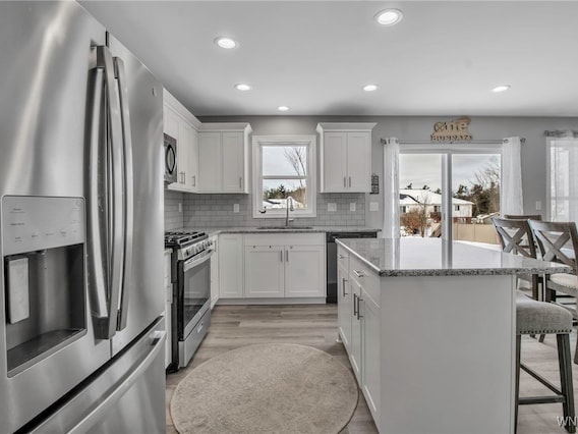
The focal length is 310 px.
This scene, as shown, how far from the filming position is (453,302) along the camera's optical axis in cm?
142

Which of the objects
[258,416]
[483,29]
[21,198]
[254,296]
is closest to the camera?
[21,198]

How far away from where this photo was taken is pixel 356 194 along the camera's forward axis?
14.6ft

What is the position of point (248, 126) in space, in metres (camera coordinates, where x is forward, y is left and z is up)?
(4.18, 0.54, 1.22)

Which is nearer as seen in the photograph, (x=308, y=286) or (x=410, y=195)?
(x=308, y=286)

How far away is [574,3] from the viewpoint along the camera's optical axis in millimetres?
2025

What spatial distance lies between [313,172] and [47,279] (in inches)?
153

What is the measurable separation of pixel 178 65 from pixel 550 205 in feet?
17.6

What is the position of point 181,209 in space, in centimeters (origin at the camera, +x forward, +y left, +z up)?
(434, 151, 11)

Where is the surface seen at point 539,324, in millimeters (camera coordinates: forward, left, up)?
(1523, -1253, -536)

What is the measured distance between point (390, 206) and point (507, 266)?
313 centimetres

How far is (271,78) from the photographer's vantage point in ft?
10.3

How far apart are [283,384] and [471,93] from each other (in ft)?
12.2

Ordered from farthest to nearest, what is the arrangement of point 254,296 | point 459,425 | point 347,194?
1. point 347,194
2. point 254,296
3. point 459,425

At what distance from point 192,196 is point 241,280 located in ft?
4.86

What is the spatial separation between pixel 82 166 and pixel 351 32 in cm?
223

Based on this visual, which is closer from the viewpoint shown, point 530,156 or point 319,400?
point 319,400

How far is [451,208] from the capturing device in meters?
4.65

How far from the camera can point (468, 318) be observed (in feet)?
4.65

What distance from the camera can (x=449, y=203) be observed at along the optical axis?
465 cm

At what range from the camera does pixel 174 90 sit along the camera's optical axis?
348 cm

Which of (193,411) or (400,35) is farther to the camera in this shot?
(400,35)

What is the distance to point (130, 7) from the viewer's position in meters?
2.04
